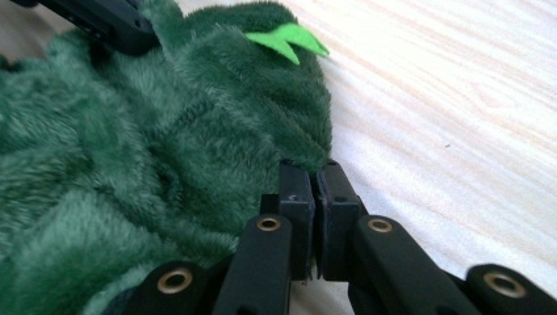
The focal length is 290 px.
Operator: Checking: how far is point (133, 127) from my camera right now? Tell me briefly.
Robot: The image puts point (133, 127) at a depth of 8.4 centimetres.
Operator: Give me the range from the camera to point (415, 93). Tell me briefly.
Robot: The depth of point (415, 93) is 13.4 centimetres.
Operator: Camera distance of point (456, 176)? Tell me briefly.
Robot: Point (456, 176) has a depth from the camera of 11.8 centimetres.
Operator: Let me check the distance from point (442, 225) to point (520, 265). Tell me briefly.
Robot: The 3D distance between point (442, 225) and point (520, 265) comes to 2.9 centimetres.
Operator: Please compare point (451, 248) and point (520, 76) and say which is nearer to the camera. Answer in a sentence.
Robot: Of point (451, 248) and point (520, 76), the lower depth value goes to point (451, 248).
